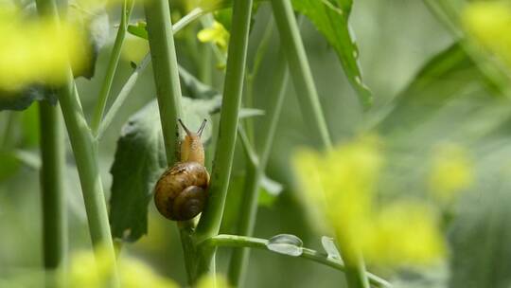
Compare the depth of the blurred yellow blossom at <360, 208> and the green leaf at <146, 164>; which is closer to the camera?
blurred yellow blossom

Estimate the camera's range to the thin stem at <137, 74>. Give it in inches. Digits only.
17.4

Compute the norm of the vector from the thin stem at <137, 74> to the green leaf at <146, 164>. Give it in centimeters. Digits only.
4.8

